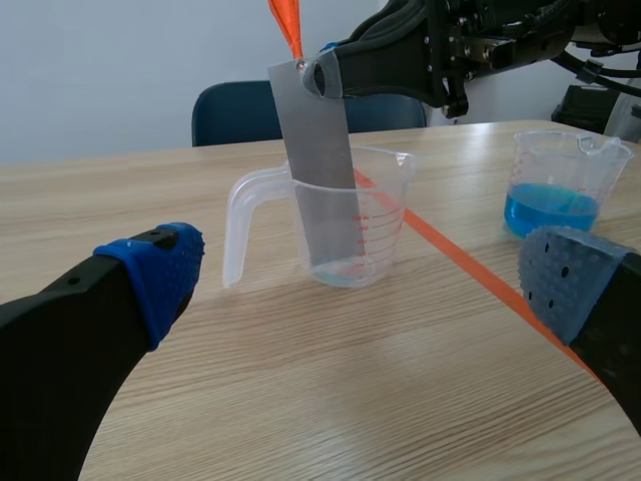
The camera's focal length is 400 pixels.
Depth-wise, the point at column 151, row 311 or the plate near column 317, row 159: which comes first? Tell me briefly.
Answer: Closer: the point at column 151, row 311
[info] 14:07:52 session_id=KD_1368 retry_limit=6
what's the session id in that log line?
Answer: it's KD_1368
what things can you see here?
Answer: a wooden table with clear plastic measuring cups, blue liquid, a flat grey strip, orange tape, a dark chair and some black robot gripper parts.
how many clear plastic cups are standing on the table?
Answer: there are two clear plastic cups on the table.
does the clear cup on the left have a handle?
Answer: yes, it does
